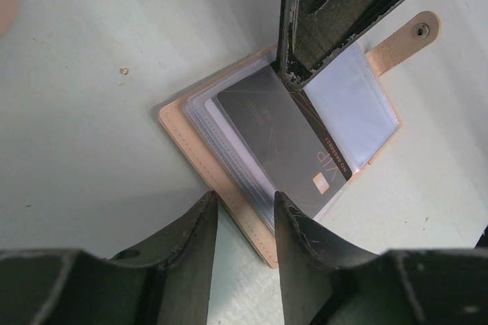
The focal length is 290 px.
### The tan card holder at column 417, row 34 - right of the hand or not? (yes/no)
Yes

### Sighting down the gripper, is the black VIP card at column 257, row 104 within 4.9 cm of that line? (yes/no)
Yes

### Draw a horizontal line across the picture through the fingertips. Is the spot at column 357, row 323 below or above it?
In the picture, the spot at column 357, row 323 is below the fingertips.

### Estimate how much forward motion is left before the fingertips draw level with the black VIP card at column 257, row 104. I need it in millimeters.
It's 47 mm.

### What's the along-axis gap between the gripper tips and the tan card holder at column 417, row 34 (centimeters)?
About 10.8 cm.

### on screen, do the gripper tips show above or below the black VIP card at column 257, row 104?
The gripper tips appear below the black VIP card at column 257, row 104 in the 2D image.

